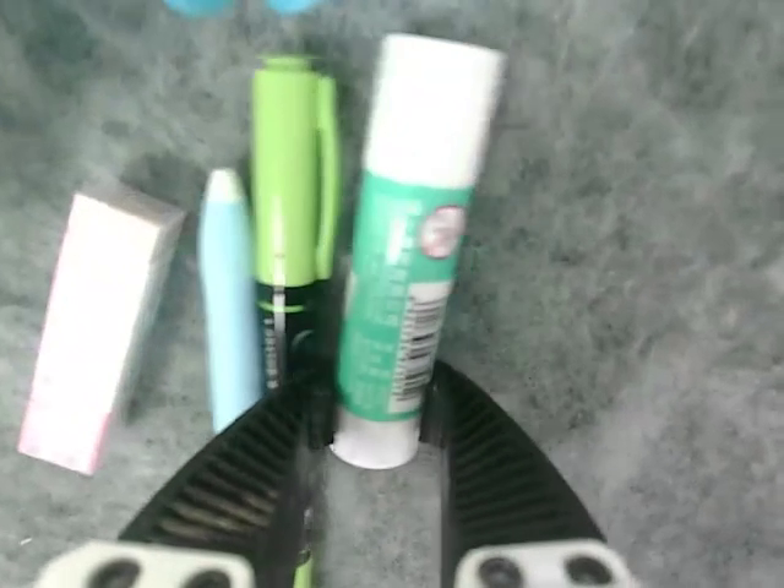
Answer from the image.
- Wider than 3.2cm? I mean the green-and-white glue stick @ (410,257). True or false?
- False.
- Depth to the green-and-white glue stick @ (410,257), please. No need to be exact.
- 10cm.
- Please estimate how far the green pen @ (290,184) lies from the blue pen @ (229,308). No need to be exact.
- 3cm.
